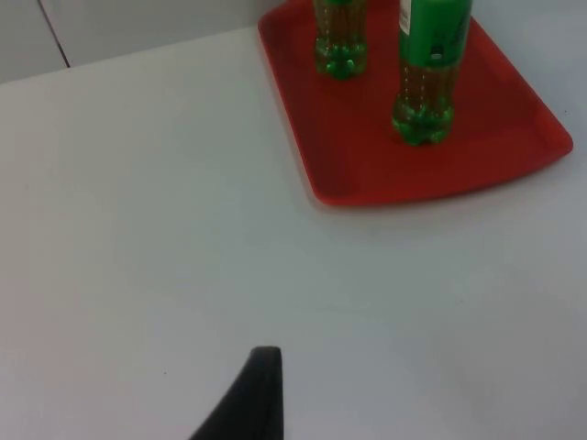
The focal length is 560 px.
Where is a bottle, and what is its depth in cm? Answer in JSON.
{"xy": [433, 25], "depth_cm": 46.6}
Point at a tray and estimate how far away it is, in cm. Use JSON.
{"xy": [506, 137], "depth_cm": 57.2}
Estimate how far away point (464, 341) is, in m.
0.433
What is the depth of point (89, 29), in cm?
68.2
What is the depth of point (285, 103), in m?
0.620
